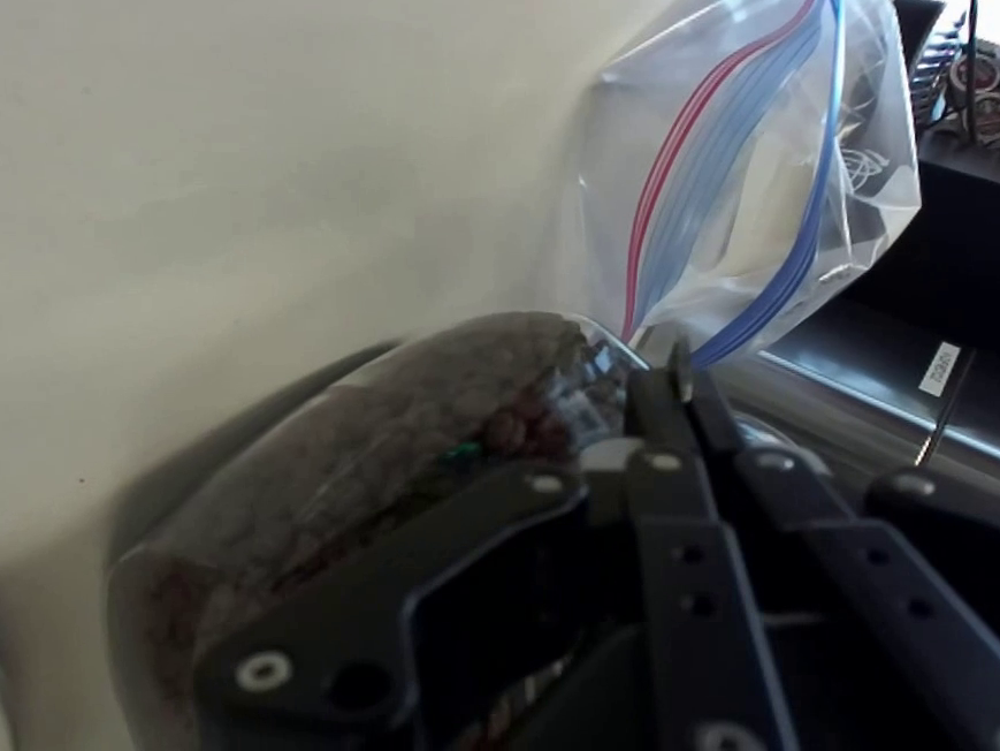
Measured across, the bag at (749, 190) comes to 135 millimetres.
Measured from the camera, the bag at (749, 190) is 317 millimetres away.
